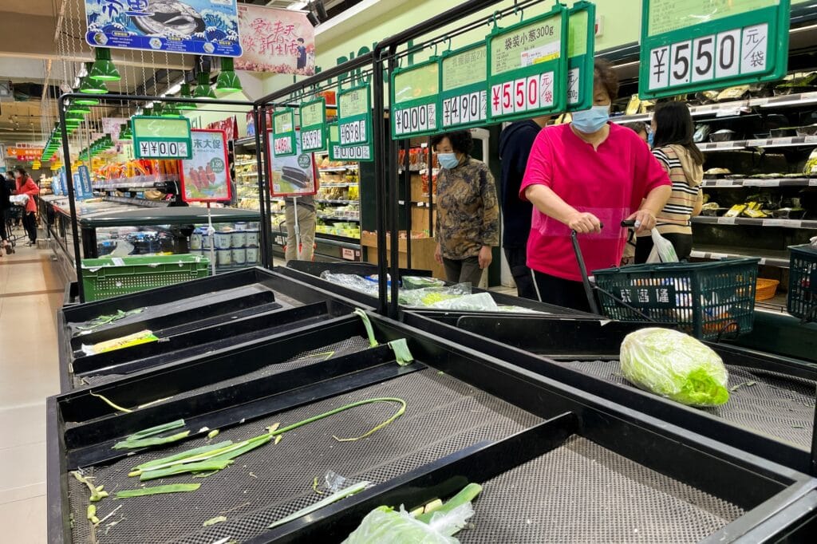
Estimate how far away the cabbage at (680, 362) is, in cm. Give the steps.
Opposite edges: (619, 347), (728, 383)
Actual size ~ 26.8 cm
Size in pixels = sqrt((728 - 619)**2 + (383 - 347)**2) = 115 px
Focal length ~ 550 px
Distance from the camera = focal length * actual size / size in pixels = 550 * 26.8 / 115 = 128.2 cm
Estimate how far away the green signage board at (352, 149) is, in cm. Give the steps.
Opposite edges: (327, 144), (372, 144)
Actual size ~ 17.9 cm
Size in pixels = 372 - 327 = 45 px
Distance from the camera = focal length * actual size / size in pixels = 550 * 17.9 / 45 = 218.8 cm
